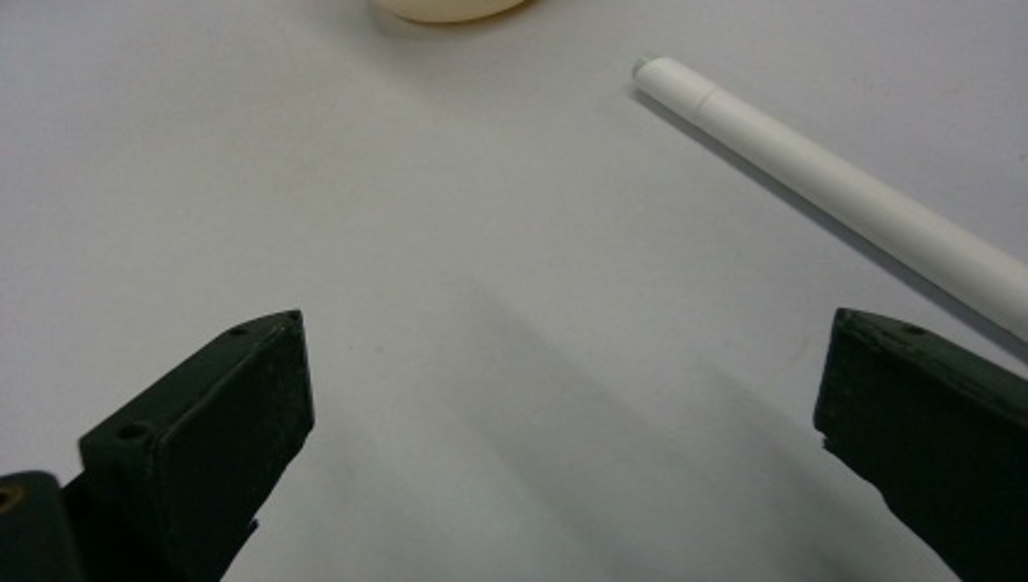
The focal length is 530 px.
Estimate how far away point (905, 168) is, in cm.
14.1
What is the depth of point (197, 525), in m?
0.062
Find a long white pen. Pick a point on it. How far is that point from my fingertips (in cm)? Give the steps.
Where the fingertips would meet: pixel (554, 321), depth ≈ 11.2 cm
Long white pen: pixel (954, 260), depth ≈ 12.3 cm
Ahead = object depth - fingertip depth = 12.3 - 11.2 = 1.1 cm
Right of the fingertips ≈ 9.5 cm
Down from the fingertips ≈ -1.4 cm
Distance = √(ahead² + right² + down²) = √(1.1² + 9.5² + (-1.4)²) = 9.7 cm
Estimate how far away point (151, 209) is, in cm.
19.0
